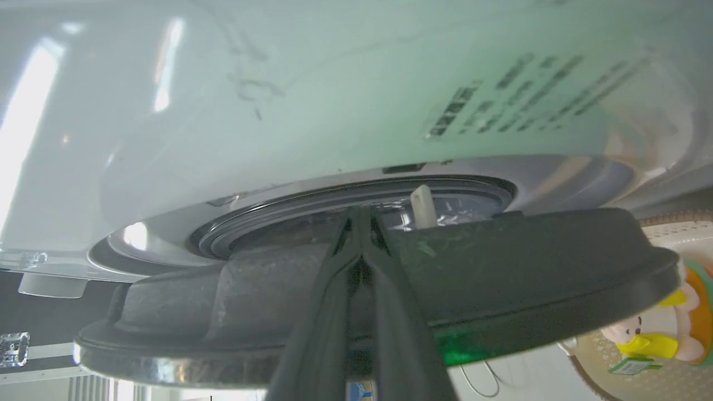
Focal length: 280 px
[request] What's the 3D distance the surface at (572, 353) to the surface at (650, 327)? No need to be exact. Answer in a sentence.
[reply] A string stretched from the surface at (572, 353) to the surface at (650, 327) would measure 13cm.
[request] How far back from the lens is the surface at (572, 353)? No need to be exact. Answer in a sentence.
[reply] The distance from the camera to the surface at (572, 353) comes out to 42cm.
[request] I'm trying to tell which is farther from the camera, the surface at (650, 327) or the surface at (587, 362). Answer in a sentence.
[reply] Given the surface at (650, 327) and the surface at (587, 362), the farther one from the lens is the surface at (587, 362).
